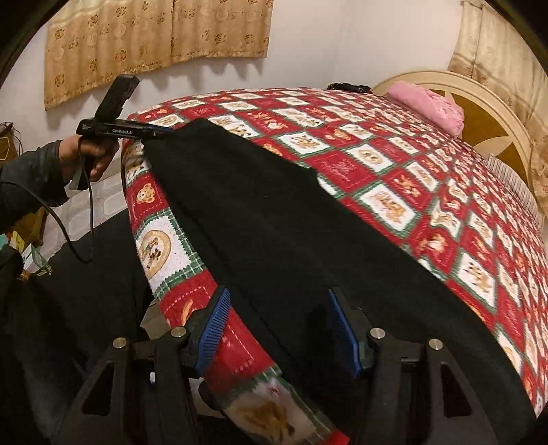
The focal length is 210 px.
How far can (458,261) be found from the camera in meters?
0.187

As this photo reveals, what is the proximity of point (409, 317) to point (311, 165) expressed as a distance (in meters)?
0.205

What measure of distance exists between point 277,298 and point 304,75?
6.254 feet

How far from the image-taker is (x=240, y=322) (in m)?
0.123

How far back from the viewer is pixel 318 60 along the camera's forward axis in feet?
4.461

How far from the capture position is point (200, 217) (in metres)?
0.172

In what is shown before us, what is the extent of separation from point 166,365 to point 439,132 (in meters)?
1.235

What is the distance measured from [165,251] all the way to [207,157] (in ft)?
0.424

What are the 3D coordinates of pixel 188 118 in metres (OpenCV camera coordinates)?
(-0.171, -0.222, 0.337)

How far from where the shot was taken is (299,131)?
33.2 centimetres

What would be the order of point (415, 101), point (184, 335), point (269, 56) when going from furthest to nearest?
point (269, 56) → point (415, 101) → point (184, 335)

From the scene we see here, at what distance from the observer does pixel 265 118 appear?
362 mm

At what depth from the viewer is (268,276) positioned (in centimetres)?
14.6

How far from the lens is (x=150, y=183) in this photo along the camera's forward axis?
0.195 meters

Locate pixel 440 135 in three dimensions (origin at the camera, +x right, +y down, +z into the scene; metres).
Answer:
(0.771, -0.468, 0.698)

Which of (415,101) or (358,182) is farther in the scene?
(415,101)

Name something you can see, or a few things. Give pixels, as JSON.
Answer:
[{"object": "cable", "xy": [69, 241]}]

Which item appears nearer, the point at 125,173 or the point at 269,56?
the point at 125,173
